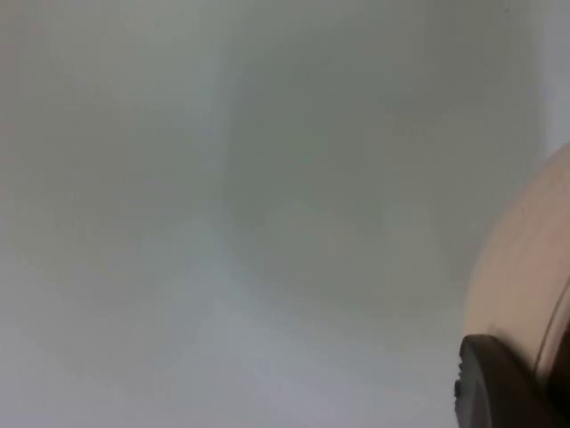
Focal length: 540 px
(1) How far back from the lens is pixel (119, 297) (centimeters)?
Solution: 19.7 cm.
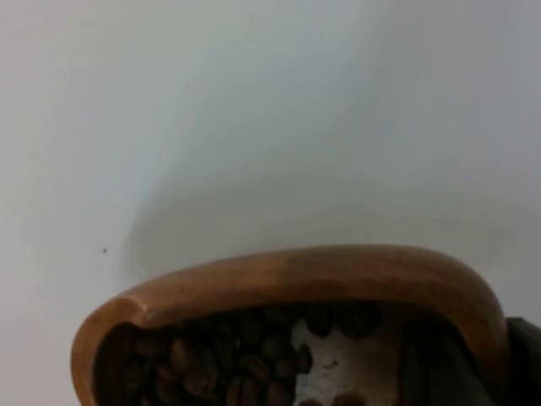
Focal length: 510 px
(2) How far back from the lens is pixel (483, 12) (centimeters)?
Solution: 15.2 cm.
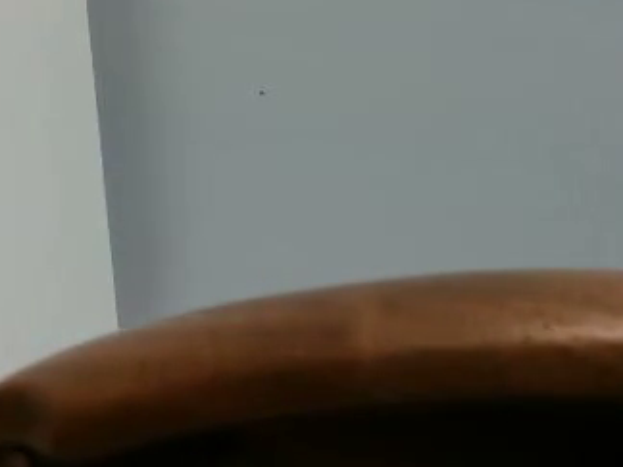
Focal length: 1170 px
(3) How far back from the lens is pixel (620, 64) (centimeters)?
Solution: 49.1 cm.
